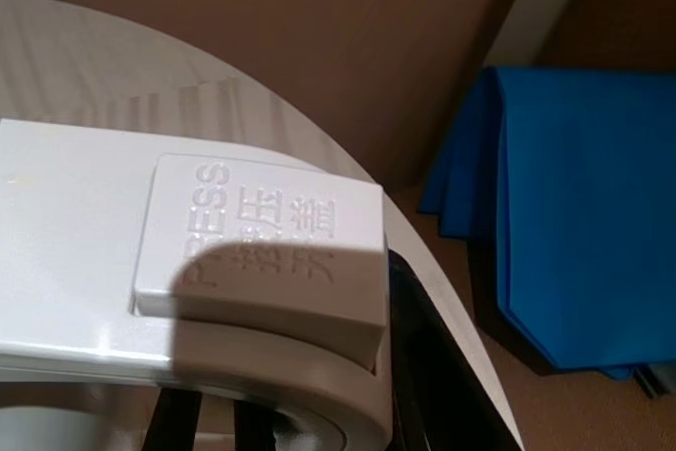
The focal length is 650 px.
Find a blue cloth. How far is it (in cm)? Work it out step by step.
Position in the image: (624, 177)
Endpoints: (605, 368), (620, 73)
Size in the image = sqrt((620 - 605)^2 + (368 - 73)^2) = 295 px
Physical size ≈ 22.4 cm
Distance from the camera = focal length * physical size / size in the image = 650 * 22.4 / 295 = 49.4 cm
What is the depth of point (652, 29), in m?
0.51
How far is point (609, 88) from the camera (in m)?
0.48
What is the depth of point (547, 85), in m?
0.47
